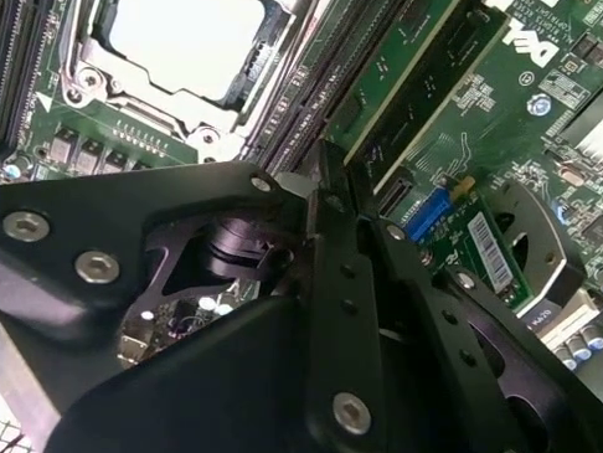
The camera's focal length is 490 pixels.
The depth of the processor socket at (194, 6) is 15cm.
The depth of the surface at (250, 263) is 11cm.
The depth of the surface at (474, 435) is 7cm.
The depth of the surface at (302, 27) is 16cm.
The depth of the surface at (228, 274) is 11cm.
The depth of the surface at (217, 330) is 8cm.
